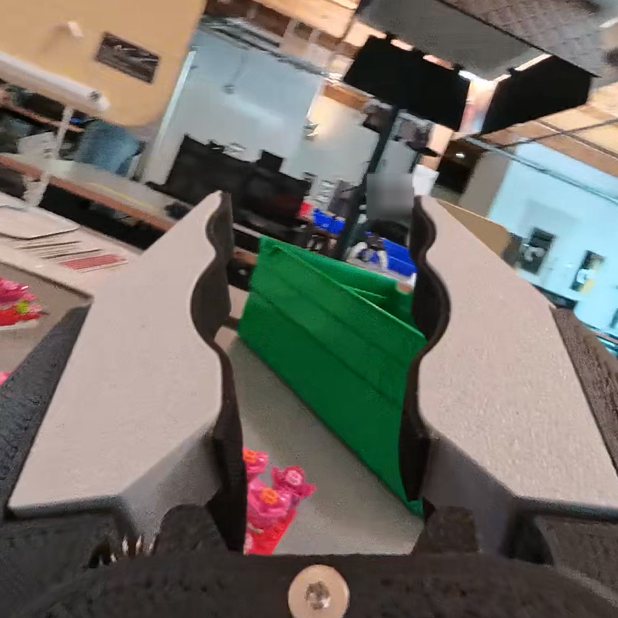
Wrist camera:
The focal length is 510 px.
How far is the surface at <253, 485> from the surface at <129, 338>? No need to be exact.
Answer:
It's about 7 inches.
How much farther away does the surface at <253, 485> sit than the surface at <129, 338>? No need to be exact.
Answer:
It's 6 inches farther away.
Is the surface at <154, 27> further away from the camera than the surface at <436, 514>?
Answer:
yes
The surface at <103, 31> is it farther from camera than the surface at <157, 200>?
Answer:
no
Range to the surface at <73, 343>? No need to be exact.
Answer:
Maybe 3 inches.
